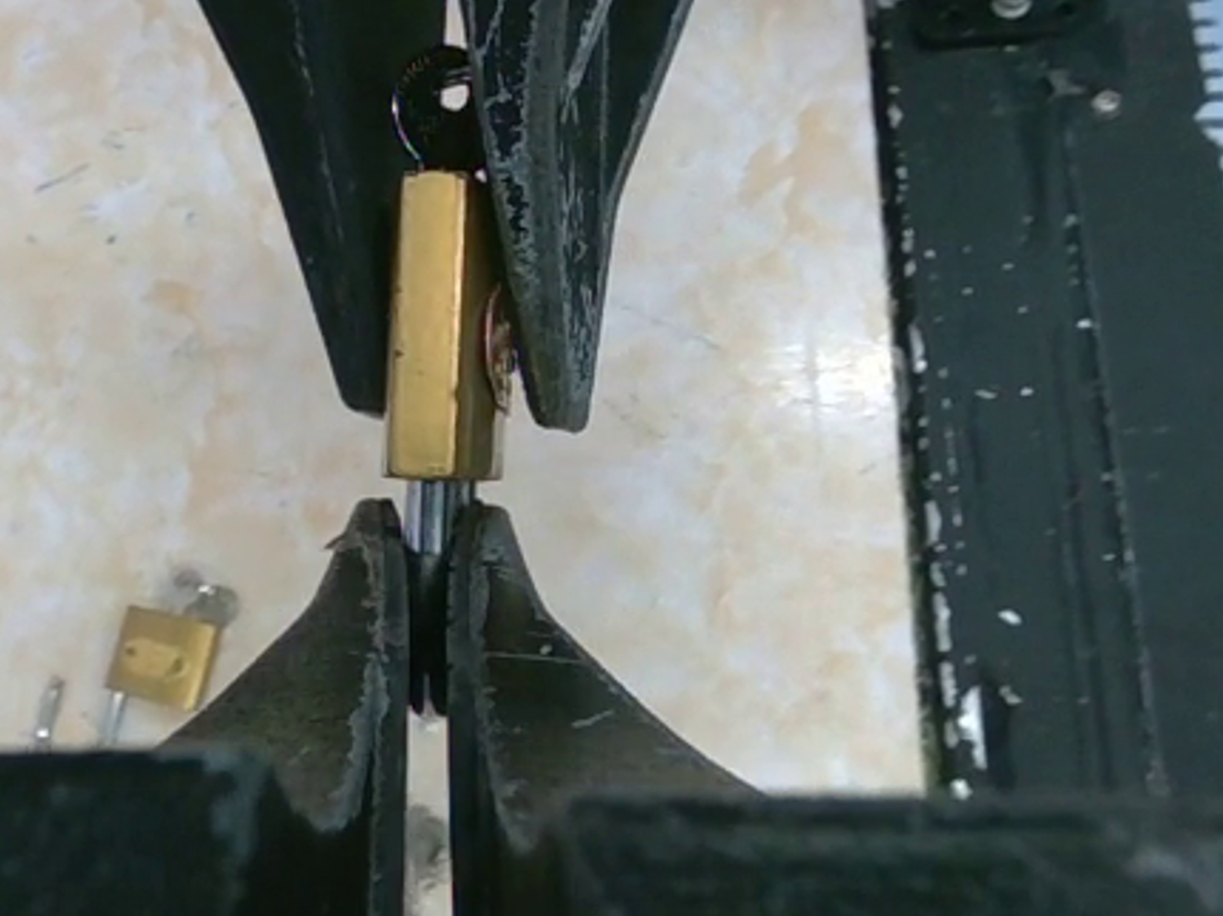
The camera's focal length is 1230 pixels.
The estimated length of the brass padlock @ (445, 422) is 30 millimeters.
